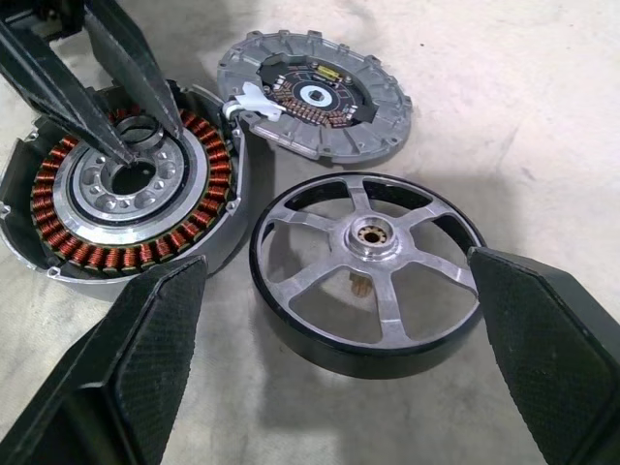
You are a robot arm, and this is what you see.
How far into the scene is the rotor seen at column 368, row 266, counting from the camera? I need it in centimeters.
Approx. 12.3 cm
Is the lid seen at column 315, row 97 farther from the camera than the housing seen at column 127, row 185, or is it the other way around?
The lid
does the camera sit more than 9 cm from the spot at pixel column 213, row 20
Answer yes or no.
Yes
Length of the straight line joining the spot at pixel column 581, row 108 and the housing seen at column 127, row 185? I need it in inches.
Approx. 8.7 in
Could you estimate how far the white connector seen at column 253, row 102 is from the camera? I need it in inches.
Approx. 5.8 in
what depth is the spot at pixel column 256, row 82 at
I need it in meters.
Approx. 0.161 m
